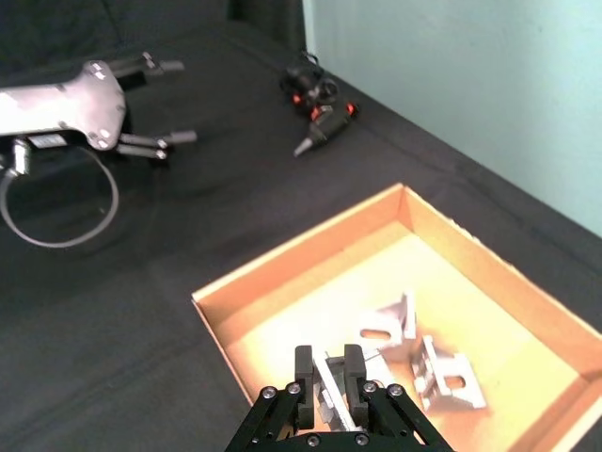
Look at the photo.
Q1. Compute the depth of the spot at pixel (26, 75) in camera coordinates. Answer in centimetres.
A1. 60.8 cm

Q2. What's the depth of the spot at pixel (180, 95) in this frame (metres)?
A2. 0.517 m

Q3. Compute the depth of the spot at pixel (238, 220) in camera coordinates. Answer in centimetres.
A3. 35.7 cm

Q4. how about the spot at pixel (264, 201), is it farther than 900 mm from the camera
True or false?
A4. false

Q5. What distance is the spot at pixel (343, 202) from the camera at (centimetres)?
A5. 37.0 cm

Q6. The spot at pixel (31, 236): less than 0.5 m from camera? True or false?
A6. true

